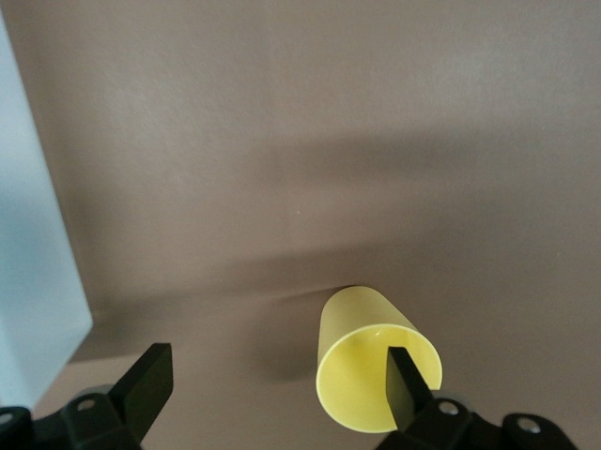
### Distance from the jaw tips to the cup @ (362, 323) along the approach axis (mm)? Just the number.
50

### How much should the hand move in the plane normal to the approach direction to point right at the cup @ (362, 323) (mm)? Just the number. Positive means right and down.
[45, -2]

